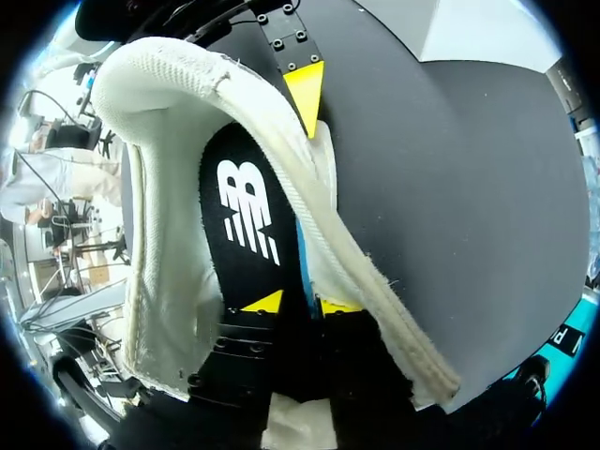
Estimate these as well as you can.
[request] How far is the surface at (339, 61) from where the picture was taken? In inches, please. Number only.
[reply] 4.6
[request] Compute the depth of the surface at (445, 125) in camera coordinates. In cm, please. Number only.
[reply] 10.0
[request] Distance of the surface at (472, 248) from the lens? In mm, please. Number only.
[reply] 99
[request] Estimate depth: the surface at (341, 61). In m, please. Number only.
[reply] 0.117
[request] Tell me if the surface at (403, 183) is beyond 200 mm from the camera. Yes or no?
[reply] No.
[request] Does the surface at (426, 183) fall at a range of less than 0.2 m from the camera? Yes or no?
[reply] Yes.
